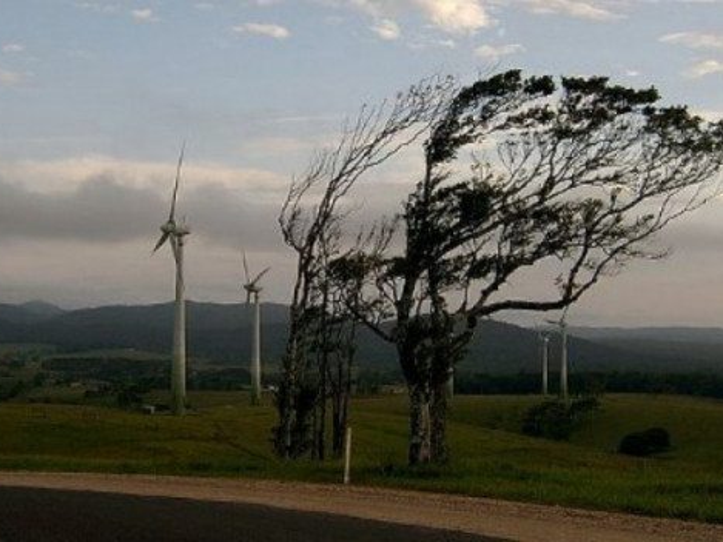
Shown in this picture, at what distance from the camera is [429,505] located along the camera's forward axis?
931 inches

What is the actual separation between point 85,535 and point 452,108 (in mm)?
23355

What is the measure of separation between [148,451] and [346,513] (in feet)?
169

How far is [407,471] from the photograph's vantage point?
3064 cm

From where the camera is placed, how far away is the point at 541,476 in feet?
94.6

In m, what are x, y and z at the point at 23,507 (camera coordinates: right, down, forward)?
(-6.85, 4.80, 23.64)

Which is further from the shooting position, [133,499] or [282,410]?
[282,410]

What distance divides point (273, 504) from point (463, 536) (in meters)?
6.31

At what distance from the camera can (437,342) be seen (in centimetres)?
3623

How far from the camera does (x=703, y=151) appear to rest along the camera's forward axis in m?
37.2

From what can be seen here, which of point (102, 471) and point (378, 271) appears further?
point (378, 271)

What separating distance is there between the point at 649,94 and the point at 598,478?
43.7 ft

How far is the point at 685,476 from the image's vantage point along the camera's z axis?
31.4 meters

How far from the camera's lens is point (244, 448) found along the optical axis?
255 ft

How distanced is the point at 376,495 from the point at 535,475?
518 centimetres

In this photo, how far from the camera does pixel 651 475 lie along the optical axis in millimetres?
33132

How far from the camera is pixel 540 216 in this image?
124ft

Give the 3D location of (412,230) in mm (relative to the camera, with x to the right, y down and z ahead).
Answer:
(1703, -1367, 38828)

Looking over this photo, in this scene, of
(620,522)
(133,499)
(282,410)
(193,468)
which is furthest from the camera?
(282,410)

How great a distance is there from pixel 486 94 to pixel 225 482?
1633 cm

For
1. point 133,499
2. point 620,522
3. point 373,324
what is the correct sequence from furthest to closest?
point 373,324 → point 133,499 → point 620,522

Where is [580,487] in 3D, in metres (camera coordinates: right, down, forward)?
(4.99, 4.94, 26.40)

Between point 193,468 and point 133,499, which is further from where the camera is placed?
point 193,468
